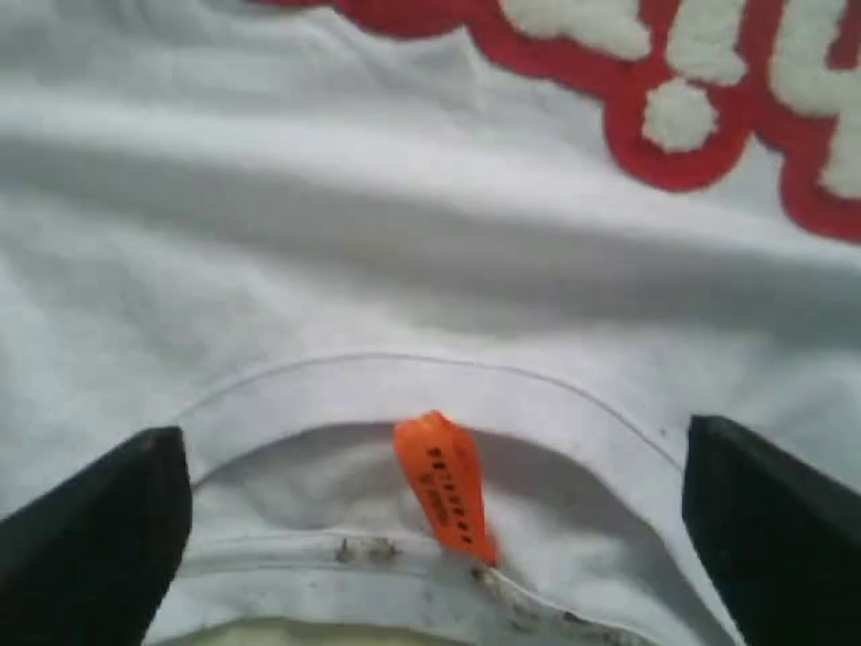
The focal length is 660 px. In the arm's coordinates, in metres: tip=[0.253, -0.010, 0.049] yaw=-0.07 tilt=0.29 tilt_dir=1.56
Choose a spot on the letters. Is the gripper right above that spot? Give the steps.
Letters: pixel (673, 69)
Going straight down, the gripper lands at: (437, 389)
Error right in the image ≈ 0.064 m
Error up in the image ≈ 0.089 m
Image right, in the arm's axes = (cos(yaw), sin(yaw)) = (cos(-0.07), sin(-0.07)) = (0.998, -0.070)
Image up, in the arm's axes = (-sin(yaw), cos(yaw)) = (0.070, 0.998)
Move = error right × image right + error up × image up = 0.064 × (0.998, -0.070) + 0.089 × (0.070, 0.998) = (0.070, 0.084) m
Goal = tip + move = (0.253, -0.010) + (0.070, 0.084) = (0.323, 0.074) m
Distance to move = √(0.070² + 0.084²) = 0.109 m
Lined up (within 0.02 m)? 0.109 ≥ 0.02, so no
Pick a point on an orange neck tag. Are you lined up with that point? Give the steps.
Orange neck tag: pixel (444, 486)
Going straight down, the gripper lands at: (437, 389)
Error right in the image ≈ 0.002 m
Error up in the image ≈ -0.026 m
Image right, in the arm's axes = (cos(yaw), sin(yaw)) = (cos(-0.07), sin(-0.07)) = (0.998, -0.070)
Image up, in the arm's axes = (-sin(yaw), cos(yaw)) = (0.070, 0.998)
Move = error right × image right + error up × image up = 0.002 × (0.998, -0.070) + (-0.026) × (0.070, 0.998) = (0.000, -0.026) m
Goal = tip + move = (0.253, -0.010) + (0.000, -0.026) = (0.253, -0.036) m
Distance to move = √(0.000² + (-0.026)²) = 0.026 m
Lined up (within 0.02 m)? 0.026 ≥ 0.02, so no
